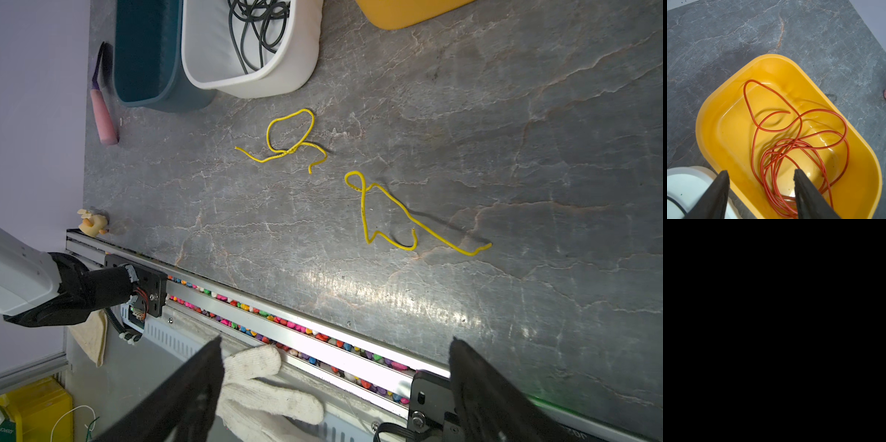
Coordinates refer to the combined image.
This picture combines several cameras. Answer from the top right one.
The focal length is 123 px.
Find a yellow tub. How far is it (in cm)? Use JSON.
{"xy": [703, 121], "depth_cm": 13.9}
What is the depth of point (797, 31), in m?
0.274
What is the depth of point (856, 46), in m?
0.303
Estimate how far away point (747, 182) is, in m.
0.169
